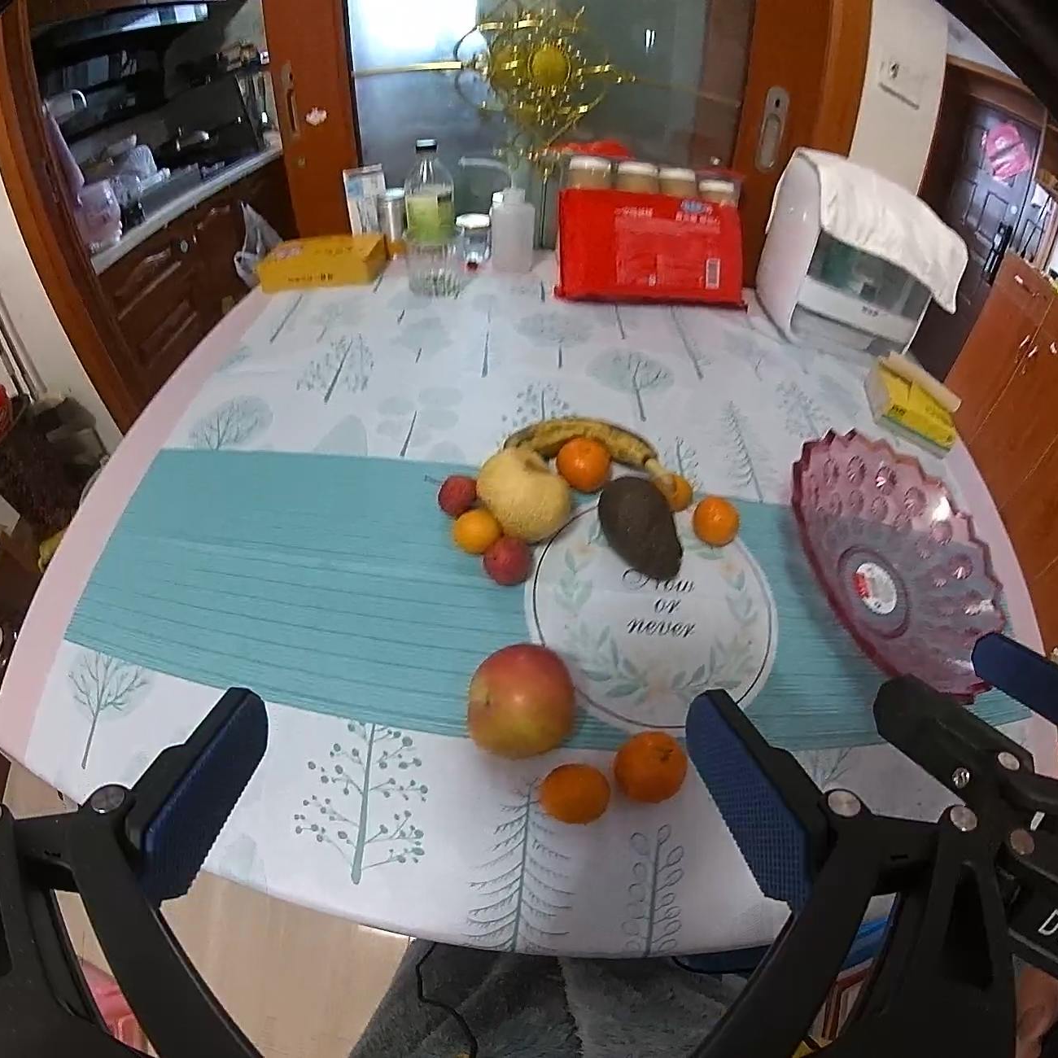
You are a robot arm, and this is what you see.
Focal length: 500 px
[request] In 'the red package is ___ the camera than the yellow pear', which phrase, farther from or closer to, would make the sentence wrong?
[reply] closer to
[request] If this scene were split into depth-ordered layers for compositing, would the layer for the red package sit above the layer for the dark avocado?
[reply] no
